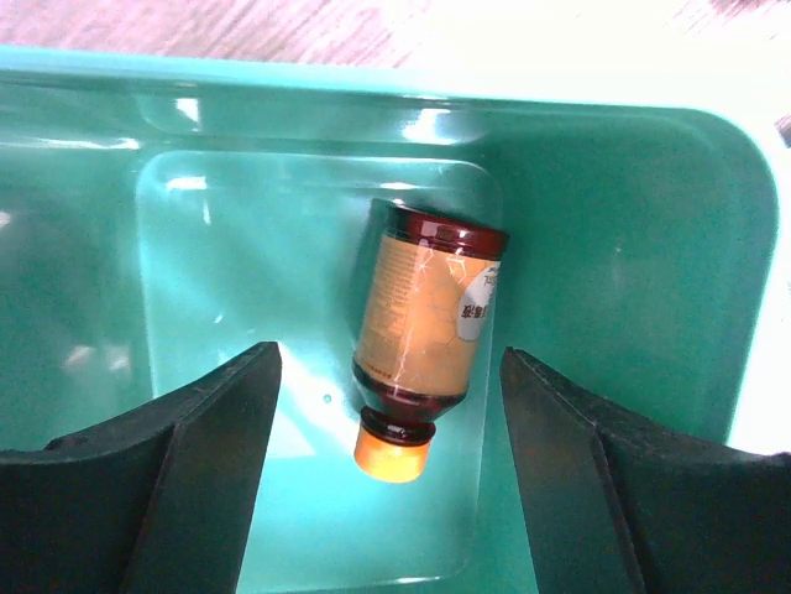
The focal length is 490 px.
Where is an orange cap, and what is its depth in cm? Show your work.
Pixel: (391, 463)
Opposite edges: (355, 448), (424, 466)
Apparent size = sqrt((424 - 355)^2 + (466 - 448)^2) = 71 px
Actual size ≈ 2.6 cm
Distance = focal length * actual size / apparent size = 490 * 2.6 / 71 = 17.9 cm
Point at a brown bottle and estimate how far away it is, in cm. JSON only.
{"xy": [438, 262], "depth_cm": 15.4}
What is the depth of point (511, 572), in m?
0.193
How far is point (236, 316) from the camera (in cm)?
19.5
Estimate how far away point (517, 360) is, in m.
0.131
